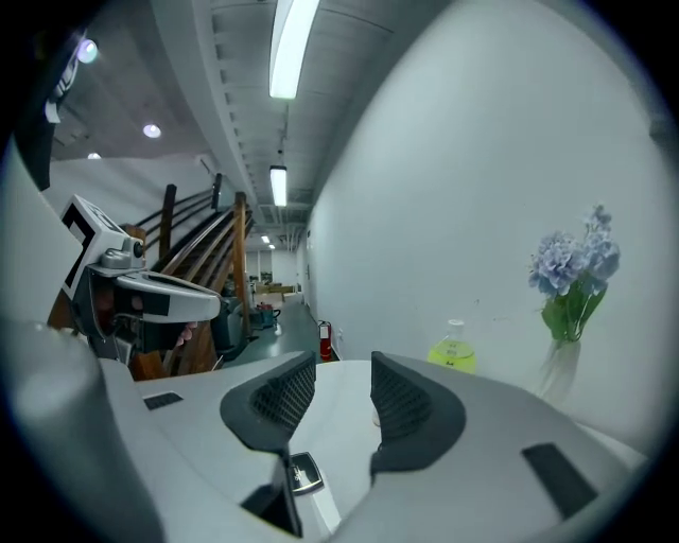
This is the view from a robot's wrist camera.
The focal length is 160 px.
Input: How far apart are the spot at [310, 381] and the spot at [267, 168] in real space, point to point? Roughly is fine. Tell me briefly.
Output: Approximately 286cm.
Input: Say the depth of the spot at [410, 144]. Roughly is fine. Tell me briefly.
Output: Close to 56cm.
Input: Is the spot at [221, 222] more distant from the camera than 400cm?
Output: no
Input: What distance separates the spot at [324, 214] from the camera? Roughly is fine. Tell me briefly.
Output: Approximately 210cm.
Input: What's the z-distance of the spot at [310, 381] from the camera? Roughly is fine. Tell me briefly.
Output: It's about 10cm away.
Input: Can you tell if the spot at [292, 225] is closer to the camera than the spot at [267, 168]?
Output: no
